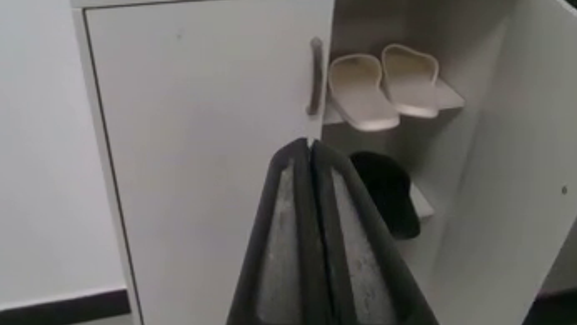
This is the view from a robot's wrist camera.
the depth at the point at 174,44 in cm?
=> about 50.2 cm
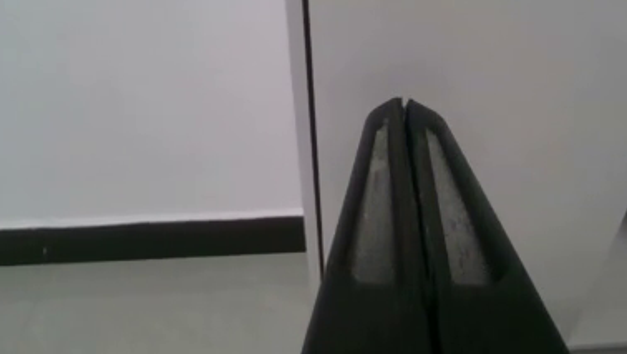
the depth at the point at 146,83 in cm?
=> about 61.5 cm
